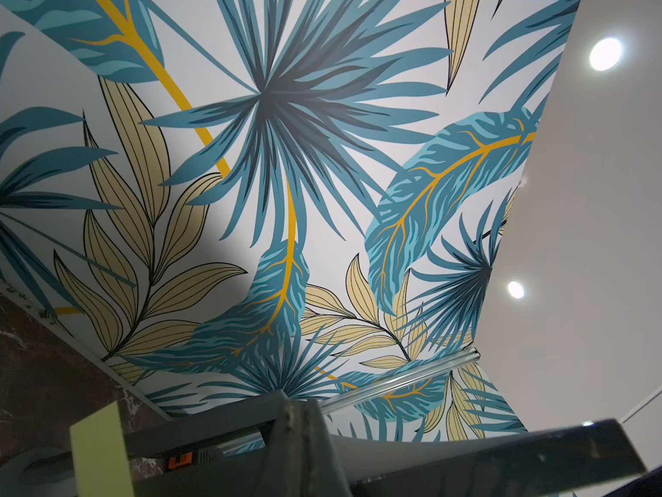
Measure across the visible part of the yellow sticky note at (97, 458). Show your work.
Actual size: about 2.1 cm
Edge pixels: (73, 463), (125, 453)
Size in pixels = sqrt((125 - 73)^2 + (463 - 453)^2) = 53 px
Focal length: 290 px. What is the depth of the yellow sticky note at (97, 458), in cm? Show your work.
Distance = focal length * actual size / size in pixels = 290 * 2.1 / 53 = 11.5 cm
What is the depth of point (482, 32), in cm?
41.9
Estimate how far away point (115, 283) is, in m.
0.516
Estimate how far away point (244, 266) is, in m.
0.569
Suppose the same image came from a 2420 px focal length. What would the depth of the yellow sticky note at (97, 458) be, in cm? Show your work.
Distance = focal length * actual size / size in pixels = 2420 * 2.1 / 53 = 95.9 cm
